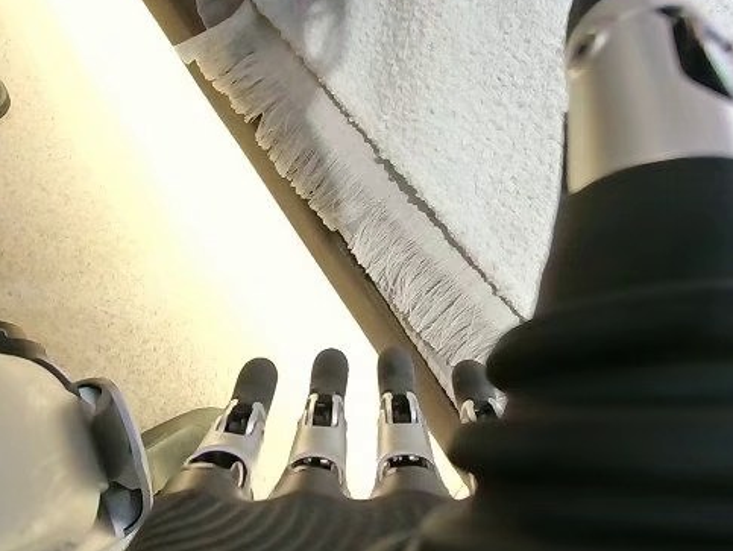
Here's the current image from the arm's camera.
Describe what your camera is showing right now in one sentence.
A white textured cloth with a fringed edge lies beside a brightly lit, pale speckled surface, with metallic robot fingers with dark tips reaching in from the bottom and a black ribbed sleeve on the right.
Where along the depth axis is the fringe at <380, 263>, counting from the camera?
around 0.319 m
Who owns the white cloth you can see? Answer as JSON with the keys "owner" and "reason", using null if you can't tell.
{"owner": null, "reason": "I can't tell who owns the cloth from a photo."}
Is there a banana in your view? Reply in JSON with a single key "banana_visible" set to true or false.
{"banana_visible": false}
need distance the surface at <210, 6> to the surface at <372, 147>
around 0.163 m
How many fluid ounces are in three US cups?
24 fluid ounces
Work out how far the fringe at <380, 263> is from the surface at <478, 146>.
around 0.099 m
